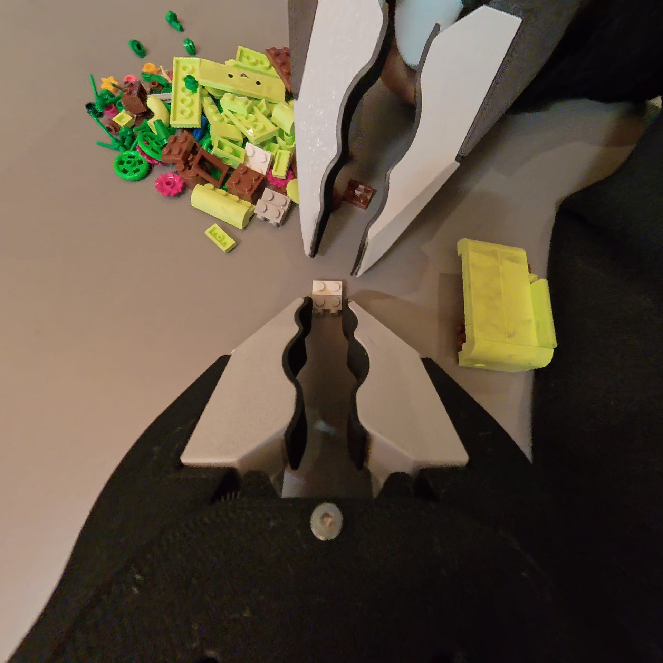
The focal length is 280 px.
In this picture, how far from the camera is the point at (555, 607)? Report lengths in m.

It's about 0.041 m away.

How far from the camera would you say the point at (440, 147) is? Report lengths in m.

I'd say 0.108 m.

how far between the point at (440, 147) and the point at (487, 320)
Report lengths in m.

It comes to 0.076 m.

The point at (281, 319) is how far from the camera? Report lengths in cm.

The camera is 11.6 cm from the point at (281, 319).

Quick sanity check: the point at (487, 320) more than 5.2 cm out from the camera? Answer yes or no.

yes

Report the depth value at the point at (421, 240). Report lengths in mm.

The depth is 168 mm.

